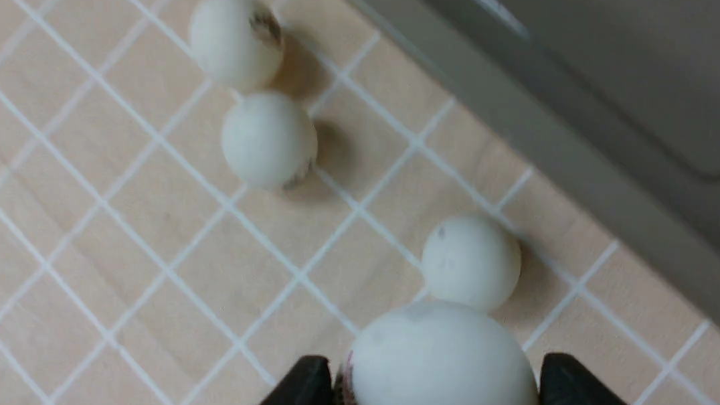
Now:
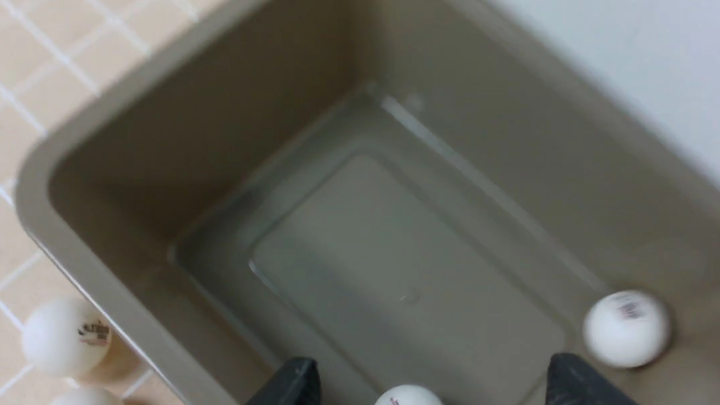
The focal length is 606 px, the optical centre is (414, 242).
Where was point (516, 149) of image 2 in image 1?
out of view
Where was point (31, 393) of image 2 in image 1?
[208, 116]
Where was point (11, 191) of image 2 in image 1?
out of view
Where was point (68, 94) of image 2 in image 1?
out of view
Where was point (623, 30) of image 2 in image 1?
out of view
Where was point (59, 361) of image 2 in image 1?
[236, 63]
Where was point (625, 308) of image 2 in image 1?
out of view
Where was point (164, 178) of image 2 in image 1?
out of view
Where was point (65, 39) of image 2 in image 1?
out of view
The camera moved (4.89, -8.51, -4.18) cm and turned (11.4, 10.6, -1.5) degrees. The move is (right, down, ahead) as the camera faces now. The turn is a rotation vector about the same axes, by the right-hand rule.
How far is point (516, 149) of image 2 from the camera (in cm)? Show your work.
Match in image 1: out of view, so can't triangulate
Estimated depth ≈ 33.8 cm
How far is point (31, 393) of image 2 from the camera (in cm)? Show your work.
Match in image 1: (208, 116)
Lens distortion: small
Without the rotation = (208, 116) rotated by (-11.4, -10.6, 1.5) degrees = (81, 226)
Disparity in y = 226 - 393 = -167 px
Pixels from centre = 226 - 242 = -16 px
Depth = (focal length · move down - pixels from centre · move ahead) / disparity = (606 · (-8.51) - (-16) · (-4.18)) / (-167) = (-5157.06 - 66.88) / (-167) = -5223.94 / (-167) = 31.3 cm
